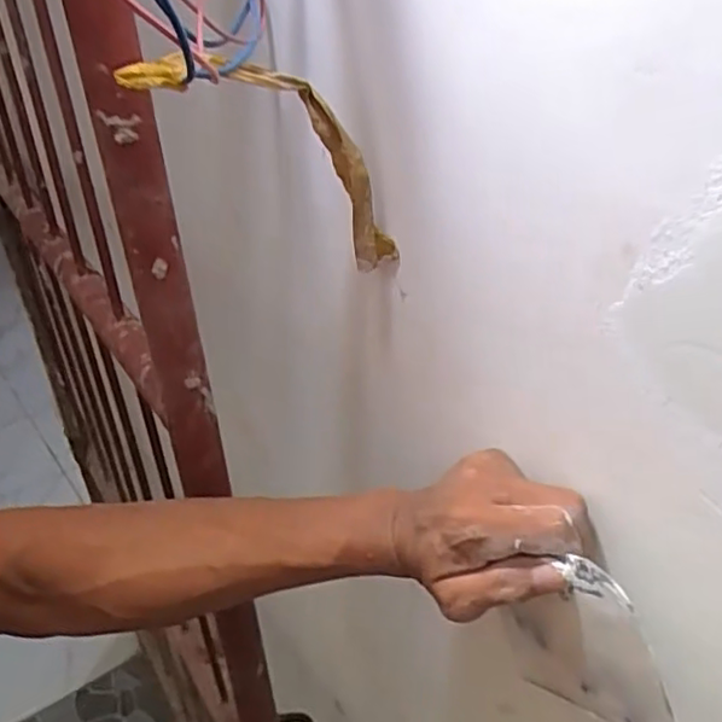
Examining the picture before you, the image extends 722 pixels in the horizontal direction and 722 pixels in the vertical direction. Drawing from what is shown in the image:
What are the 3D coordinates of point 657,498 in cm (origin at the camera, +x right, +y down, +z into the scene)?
(13.6, 6.3, 34.6)

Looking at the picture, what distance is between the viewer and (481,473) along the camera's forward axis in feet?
1.249

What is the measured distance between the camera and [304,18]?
1.340ft

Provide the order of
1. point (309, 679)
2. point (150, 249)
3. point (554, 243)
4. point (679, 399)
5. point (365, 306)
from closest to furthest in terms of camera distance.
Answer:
point (679, 399) → point (554, 243) → point (150, 249) → point (365, 306) → point (309, 679)

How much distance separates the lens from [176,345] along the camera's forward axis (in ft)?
1.408

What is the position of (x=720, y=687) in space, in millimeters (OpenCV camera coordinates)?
(169, 154, 354)

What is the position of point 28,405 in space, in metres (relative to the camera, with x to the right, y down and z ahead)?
(-1.022, 0.135, 2.315)

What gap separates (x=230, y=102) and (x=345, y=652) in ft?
1.683

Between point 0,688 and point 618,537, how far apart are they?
4.845 ft

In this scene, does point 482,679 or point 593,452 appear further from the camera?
point 482,679

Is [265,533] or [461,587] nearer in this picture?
[461,587]

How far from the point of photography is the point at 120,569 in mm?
412

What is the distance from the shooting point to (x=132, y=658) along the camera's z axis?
5.085 ft

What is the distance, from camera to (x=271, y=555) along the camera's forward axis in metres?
0.426

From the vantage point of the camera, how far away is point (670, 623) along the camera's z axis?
364 millimetres

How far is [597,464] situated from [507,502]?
0.049 meters

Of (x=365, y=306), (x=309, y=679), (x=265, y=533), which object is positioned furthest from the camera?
(x=309, y=679)

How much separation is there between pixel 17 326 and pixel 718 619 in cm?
246.1

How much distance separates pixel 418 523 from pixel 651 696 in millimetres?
138

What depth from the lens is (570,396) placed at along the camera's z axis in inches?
14.48

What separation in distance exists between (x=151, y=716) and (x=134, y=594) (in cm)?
123.7

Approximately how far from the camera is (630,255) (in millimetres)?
304
